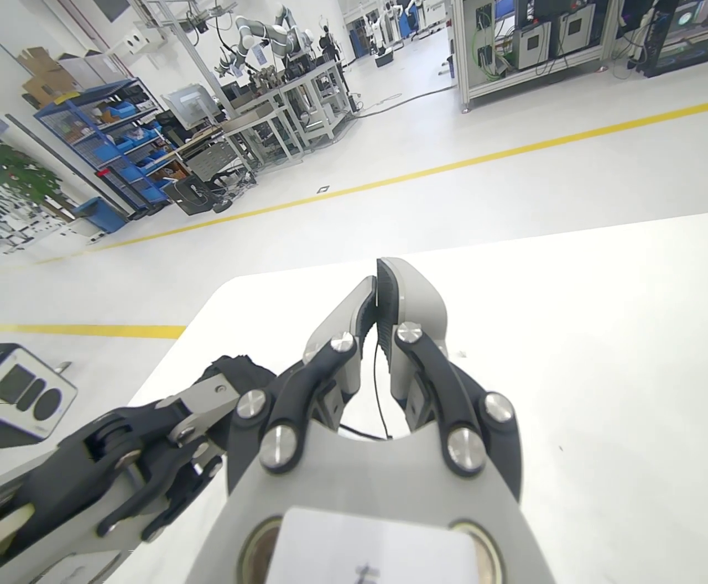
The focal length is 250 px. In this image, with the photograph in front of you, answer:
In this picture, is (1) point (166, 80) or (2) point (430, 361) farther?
(1) point (166, 80)

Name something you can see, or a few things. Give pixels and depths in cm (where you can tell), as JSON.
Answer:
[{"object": "zip tie", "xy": [375, 375]}, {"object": "counter", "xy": [582, 304], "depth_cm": 27.0}]

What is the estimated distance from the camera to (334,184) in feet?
7.993

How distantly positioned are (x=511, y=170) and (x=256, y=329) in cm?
181.2

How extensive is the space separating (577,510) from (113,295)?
3.459m

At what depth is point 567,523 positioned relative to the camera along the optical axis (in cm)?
17.1

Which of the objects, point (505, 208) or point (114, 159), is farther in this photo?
point (114, 159)

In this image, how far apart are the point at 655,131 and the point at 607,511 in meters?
2.102

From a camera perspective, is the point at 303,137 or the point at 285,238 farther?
the point at 303,137

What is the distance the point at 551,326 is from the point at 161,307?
250.3 cm

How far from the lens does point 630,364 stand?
221 mm

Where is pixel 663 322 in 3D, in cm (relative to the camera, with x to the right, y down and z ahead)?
(27.3, 4.7, 23.4)

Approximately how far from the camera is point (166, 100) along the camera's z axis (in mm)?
2983

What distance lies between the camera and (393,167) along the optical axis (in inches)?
89.26

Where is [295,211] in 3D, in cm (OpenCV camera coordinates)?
(-75.6, -58.3, 233.4)

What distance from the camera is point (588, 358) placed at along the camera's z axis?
235 millimetres

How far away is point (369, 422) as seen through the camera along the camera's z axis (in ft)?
0.849

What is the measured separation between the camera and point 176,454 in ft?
0.385
